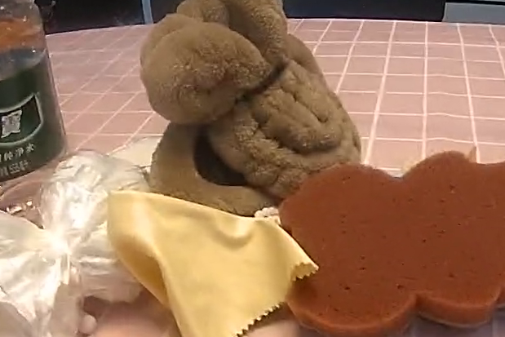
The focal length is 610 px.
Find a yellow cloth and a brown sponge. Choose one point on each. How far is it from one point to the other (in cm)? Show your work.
Yellow cloth: pixel (222, 270), depth ≈ 27.4 cm
Brown sponge: pixel (453, 240), depth ≈ 25.7 cm
Offset in the image plane ≈ 10.3 cm
Depth offset = 27.4 - 25.7 = 1.7 cm
Distance = √(offset in the image plane² + depth offset²) = √(10.3² + 1.7²) = 10.4 cm
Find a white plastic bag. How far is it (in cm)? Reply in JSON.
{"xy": [18, 277], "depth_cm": 22.8}
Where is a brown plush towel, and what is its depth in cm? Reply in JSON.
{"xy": [254, 115], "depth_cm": 28.0}
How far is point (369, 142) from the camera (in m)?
0.438
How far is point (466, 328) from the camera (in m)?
0.278
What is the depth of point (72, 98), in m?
0.553
